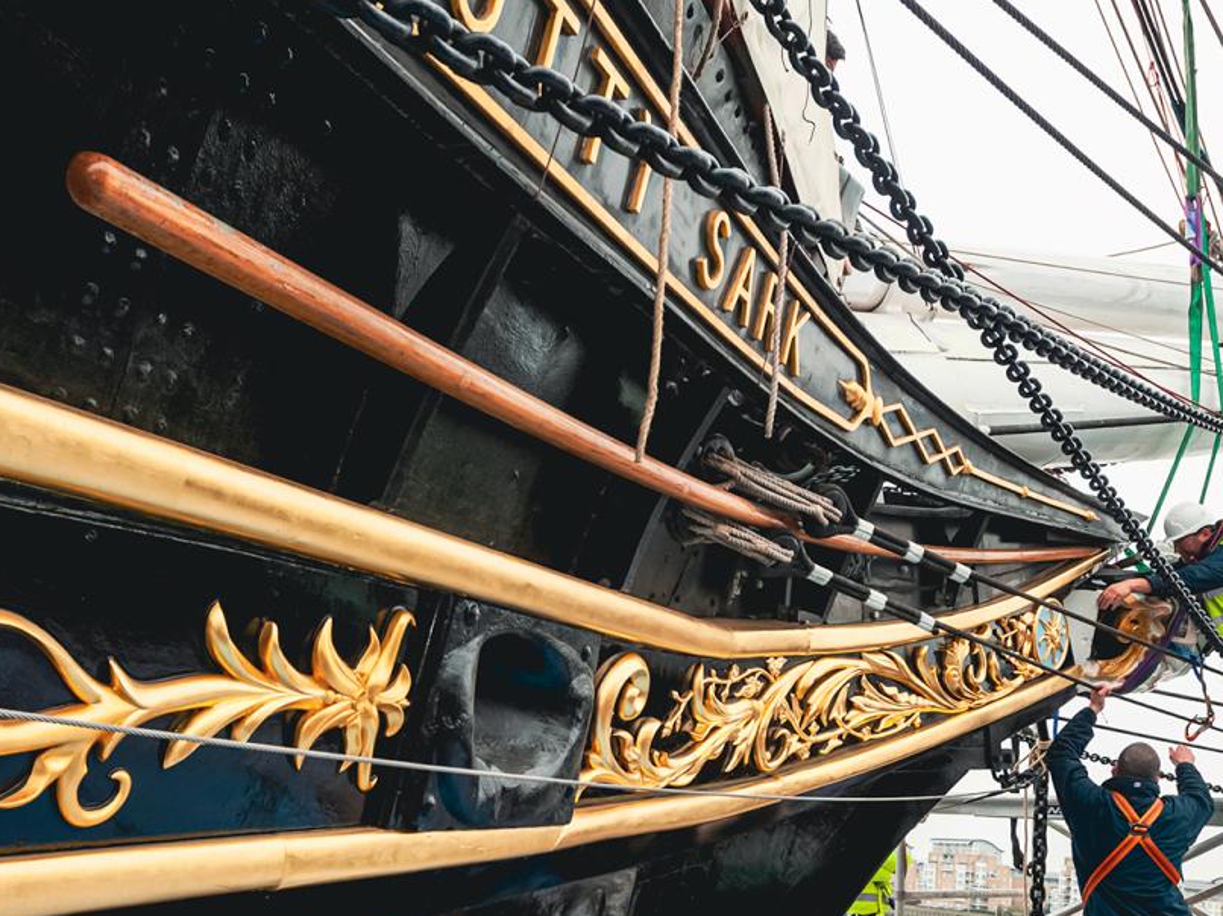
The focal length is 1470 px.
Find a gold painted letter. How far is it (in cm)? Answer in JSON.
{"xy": [604, 88], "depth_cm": 330.8}
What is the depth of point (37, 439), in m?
2.683
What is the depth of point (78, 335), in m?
2.880
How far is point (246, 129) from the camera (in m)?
2.980
